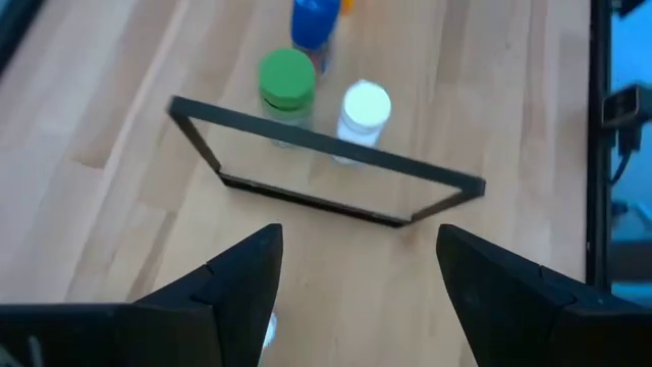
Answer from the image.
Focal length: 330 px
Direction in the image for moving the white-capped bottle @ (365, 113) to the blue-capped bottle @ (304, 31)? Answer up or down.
Up

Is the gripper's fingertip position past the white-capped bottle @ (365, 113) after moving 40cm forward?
Yes

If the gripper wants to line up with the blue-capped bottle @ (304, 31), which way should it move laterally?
Left

